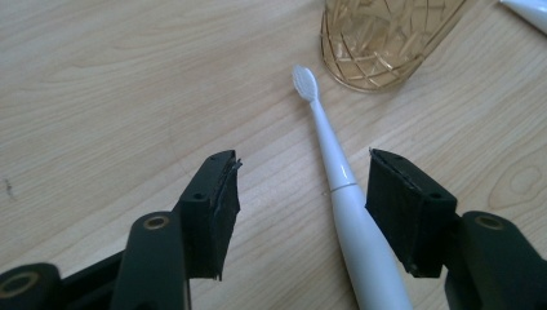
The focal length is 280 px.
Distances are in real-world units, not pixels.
**Judging from the image, how far is the spot at <287, 172> from the spot at <306, 167>? Use a full sentence.**
The Euclidean distance from the spot at <287, 172> to the spot at <306, 167> measures 0.5 inches.

**what depth is the toothbrush located at <342, 194> at
Use a full sentence.**
The toothbrush located at <342, 194> has a depth from the camera of 6.2 inches.

